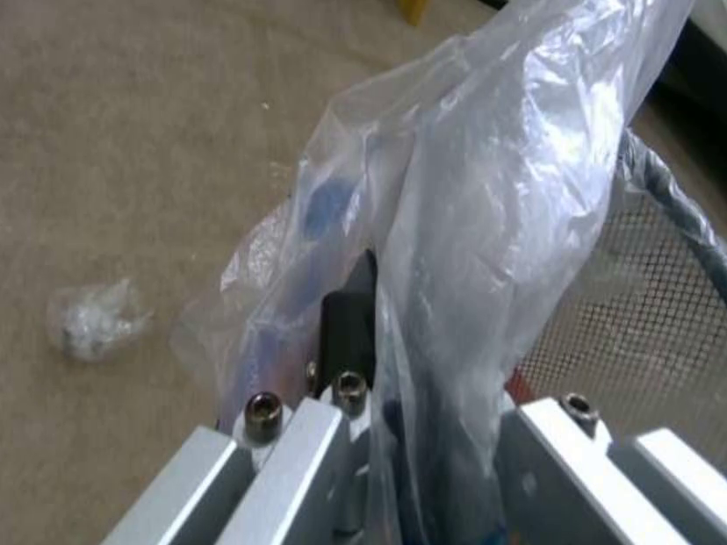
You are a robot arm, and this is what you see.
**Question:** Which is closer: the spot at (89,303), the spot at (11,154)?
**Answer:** spot at (89,303)

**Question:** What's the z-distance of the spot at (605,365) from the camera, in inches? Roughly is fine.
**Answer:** 8

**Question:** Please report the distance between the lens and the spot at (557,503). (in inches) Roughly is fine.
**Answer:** 3

